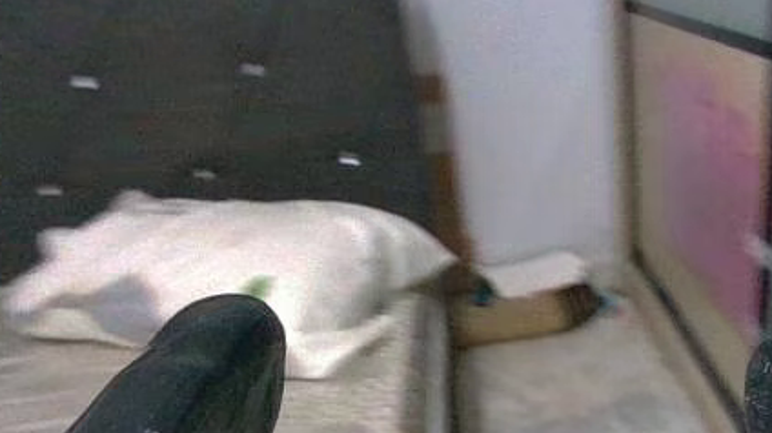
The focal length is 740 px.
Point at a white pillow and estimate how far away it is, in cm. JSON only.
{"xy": [233, 275], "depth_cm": 96.9}
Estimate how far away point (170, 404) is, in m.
0.070
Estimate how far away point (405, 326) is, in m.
1.025
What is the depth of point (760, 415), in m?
0.103
